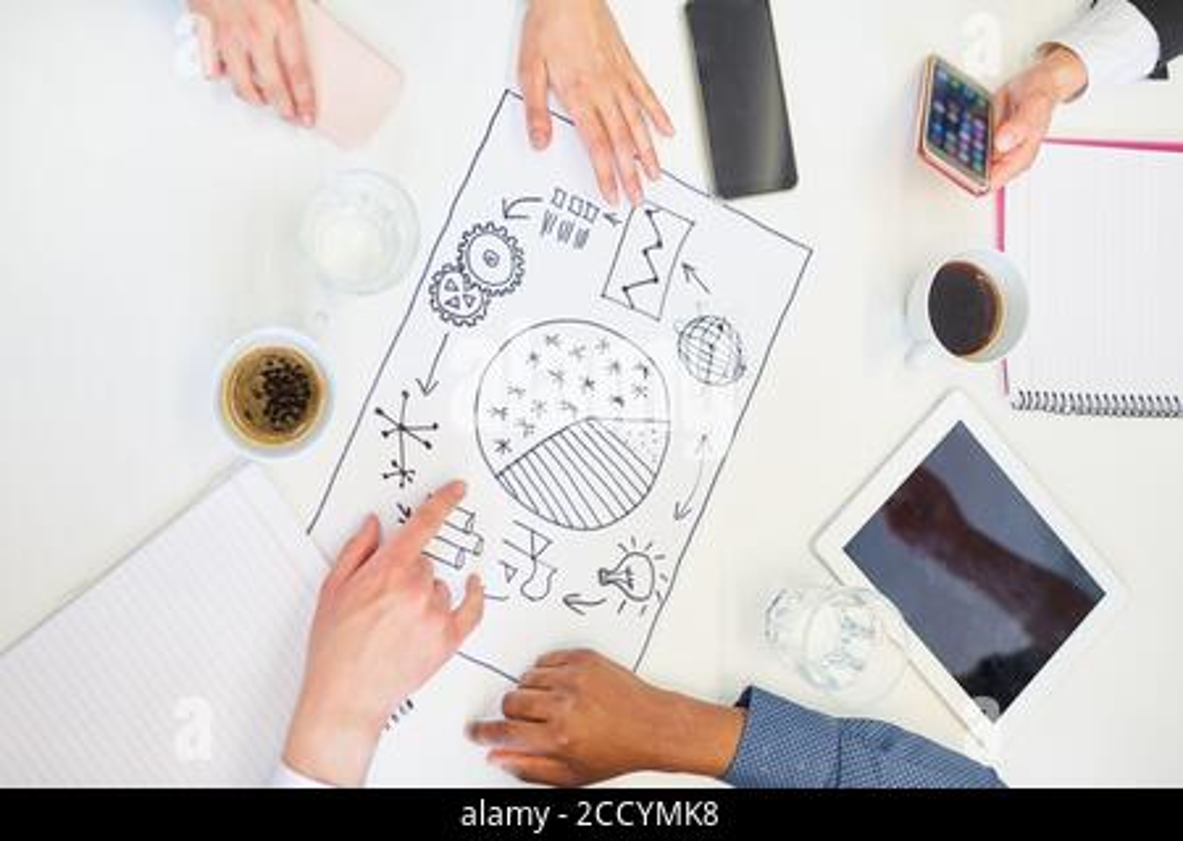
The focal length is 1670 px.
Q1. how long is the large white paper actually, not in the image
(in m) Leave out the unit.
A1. 0.5

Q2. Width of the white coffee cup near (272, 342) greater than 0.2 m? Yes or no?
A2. No

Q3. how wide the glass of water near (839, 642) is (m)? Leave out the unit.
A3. 0.1

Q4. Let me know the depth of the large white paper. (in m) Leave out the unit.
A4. 1.3

